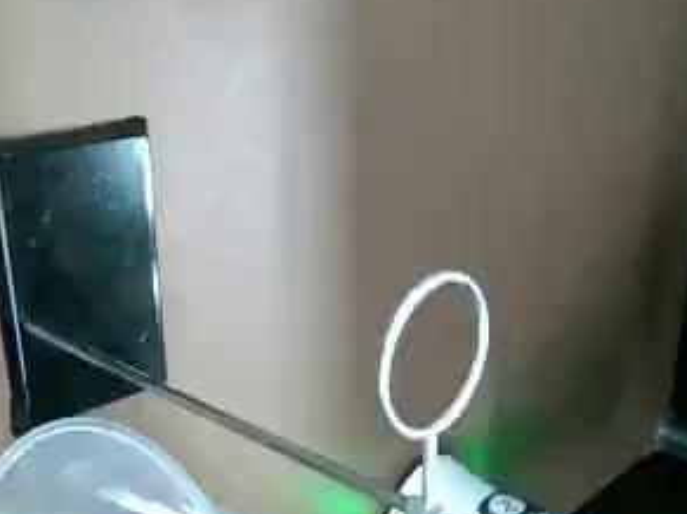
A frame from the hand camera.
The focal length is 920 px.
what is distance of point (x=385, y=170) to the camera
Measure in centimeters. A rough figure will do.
89 centimeters.

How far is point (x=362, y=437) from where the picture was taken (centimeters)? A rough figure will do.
94 centimeters.

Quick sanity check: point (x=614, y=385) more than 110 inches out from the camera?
No.

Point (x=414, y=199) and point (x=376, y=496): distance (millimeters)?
482 millimeters.

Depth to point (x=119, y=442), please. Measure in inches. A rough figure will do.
8 inches.

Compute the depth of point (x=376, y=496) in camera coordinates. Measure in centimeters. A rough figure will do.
48 centimeters.

